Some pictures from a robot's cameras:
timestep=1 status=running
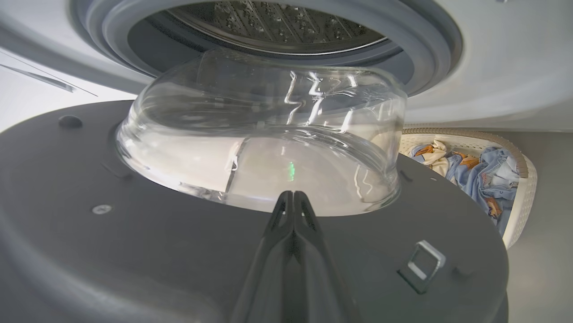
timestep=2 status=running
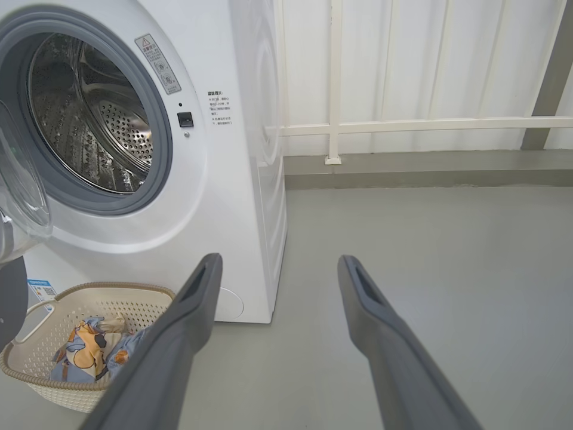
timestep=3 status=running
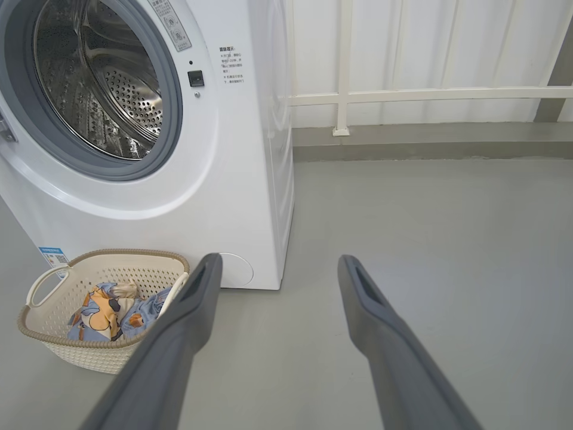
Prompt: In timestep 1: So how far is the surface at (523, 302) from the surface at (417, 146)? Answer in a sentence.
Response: The surface at (417, 146) lies at a distance from the surface at (523, 302) of about 345 millimeters.

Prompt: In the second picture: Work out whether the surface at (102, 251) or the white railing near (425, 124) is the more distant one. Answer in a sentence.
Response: From the camera's viewpoint, the farther of the surface at (102, 251) and the white railing near (425, 124) is the white railing near (425, 124).

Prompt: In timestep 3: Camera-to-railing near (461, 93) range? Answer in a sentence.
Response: As far as I can tell, the railing near (461, 93) is 1132 millimeters from the camera.

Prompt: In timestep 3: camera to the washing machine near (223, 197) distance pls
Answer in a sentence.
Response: The range from the camera to the washing machine near (223, 197) is 515 millimeters.

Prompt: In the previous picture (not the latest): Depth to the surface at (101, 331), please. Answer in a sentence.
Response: The camera's distance to the surface at (101, 331) comes out to 574 millimeters.

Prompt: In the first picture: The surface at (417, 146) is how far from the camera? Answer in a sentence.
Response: The camera sees the surface at (417, 146) at a depth of 483 millimeters.

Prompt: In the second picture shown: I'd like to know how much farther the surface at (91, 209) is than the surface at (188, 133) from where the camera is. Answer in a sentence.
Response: Depth-wise, the surface at (91, 209) exceeds the surface at (188, 133) by 95 millimeters.

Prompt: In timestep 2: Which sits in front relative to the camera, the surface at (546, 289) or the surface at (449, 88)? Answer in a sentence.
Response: The nearer to the camera, of the surface at (546, 289) and the surface at (449, 88), is the surface at (546, 289).

